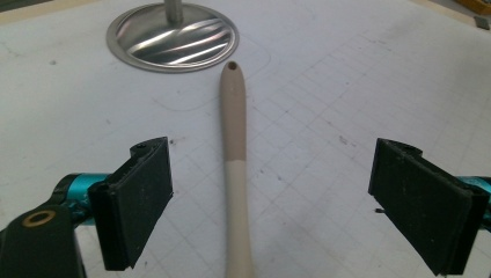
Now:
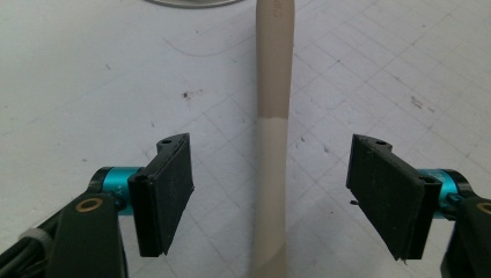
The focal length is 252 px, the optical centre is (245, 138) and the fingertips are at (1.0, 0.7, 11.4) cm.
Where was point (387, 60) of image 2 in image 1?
[322, 110]
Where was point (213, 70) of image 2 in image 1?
[192, 121]
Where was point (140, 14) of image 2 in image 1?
[132, 79]
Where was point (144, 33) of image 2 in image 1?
[136, 93]
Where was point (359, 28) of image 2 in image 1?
[301, 85]
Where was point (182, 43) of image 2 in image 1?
[167, 101]
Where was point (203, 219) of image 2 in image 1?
[190, 235]
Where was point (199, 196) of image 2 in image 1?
[186, 217]
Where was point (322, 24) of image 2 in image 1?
[274, 83]
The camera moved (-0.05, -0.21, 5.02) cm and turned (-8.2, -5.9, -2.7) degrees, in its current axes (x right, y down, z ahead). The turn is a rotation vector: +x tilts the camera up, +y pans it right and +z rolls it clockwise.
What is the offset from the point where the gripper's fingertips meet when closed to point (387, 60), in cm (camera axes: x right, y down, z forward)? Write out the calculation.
Match in image 1: (322, 110)
Lens distortion: small
Without the rotation = (322, 110) rotated by (8.2, 5.9, 2.7) degrees = (356, 75)
Parallax in x = 356 - 387 = -31 px
Pixels from centre = 356 - 245 = 111 px
Depth = (focal length × move right - pixels from centre × move ahead) / parallax = (252 × (-0.05) - 111 × 5.02) / (-31) = (-12.6 - 557.22) / (-31) = -569.82 / (-31) = 18.4 cm
Right of the camera = (x - centre x) × depth / focal length = (387 - 245) × 18.4 / 252 = 10.4 cm
Down from the camera = (y - centre y) × depth / focal length = (60 - 138) × 18.4 / 252 = -5.7 cm
From the fingertips = (right, down, depth) - fingertips = (10.4, -5.7, 18.4) - (1.0, 0.7, 11.4) = (9.4, -6.4, 7.0) cm
Between the fingers? no
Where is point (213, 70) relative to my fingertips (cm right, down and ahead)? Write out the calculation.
Match in image 1: (192, 121)
Lens distortion: small
Without the rotation = (192, 121) rotated by (8.2, 5.9, 2.7) degrees = (220, 83)
Parallax in y = 83 - 70 = 13 px
Pixels from centre = 83 - 138 = -55 px
Depth = (focal length × move down - pixels from centre × move ahead) / parallax = (252 × (-0.21) - (-55) × 5.02) / 13 = (-52.92 - (-276.1)) / 13 = 223.18 / 13 = 17.2 cm
Right of the camera = (x - centre x) × depth / focal length = (213 - 245) × 17.2 / 252 = -2.2 cm
Down from the camera = (y - centre y) × depth / focal length = (70 - 138) × 17.2 / 252 = -4.6 cm
From the fingertips = (right, down, depth) - fingertips = (-2.2, -4.6, 17.2) - (1.0, 0.7, 11.4) = (-3.2, -5.3, 5.8) cm
Between the fingers? no
